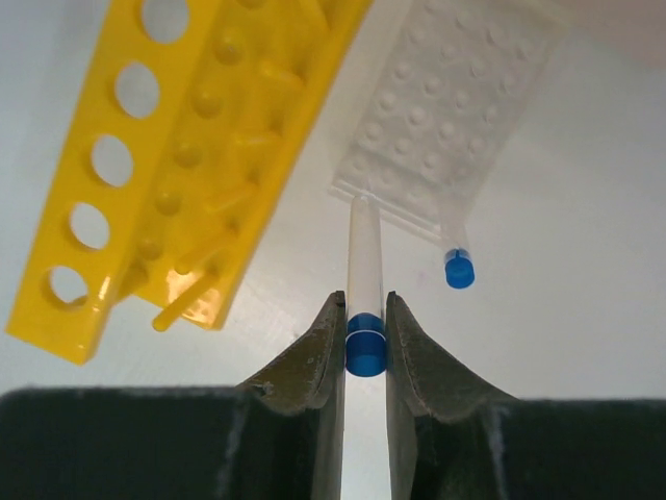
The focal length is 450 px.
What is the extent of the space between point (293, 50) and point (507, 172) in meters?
0.14

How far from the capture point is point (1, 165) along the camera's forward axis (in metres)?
0.30

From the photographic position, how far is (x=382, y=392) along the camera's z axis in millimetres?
308

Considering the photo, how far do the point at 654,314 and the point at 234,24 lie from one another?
0.31 metres

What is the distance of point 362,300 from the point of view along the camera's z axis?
13.7cm

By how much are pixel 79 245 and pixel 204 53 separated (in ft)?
0.33

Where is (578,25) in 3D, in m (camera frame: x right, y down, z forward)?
(0.133, -0.122, 0.232)

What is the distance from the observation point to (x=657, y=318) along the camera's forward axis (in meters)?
0.27

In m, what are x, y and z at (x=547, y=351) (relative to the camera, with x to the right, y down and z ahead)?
(0.143, 0.068, 0.286)

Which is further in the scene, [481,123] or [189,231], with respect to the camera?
[189,231]

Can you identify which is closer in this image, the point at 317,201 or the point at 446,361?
the point at 446,361

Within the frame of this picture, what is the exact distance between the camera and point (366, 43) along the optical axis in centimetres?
25.2

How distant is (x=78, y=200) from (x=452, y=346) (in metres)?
0.23

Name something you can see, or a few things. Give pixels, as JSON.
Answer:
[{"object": "clear plastic gridded rack", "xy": [458, 115]}, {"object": "small clear blue-capped tube", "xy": [364, 250]}]

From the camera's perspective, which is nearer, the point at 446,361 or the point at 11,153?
the point at 446,361

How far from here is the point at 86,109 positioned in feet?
0.62

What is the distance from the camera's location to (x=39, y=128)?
29.0cm

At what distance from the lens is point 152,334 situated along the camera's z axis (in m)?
0.32
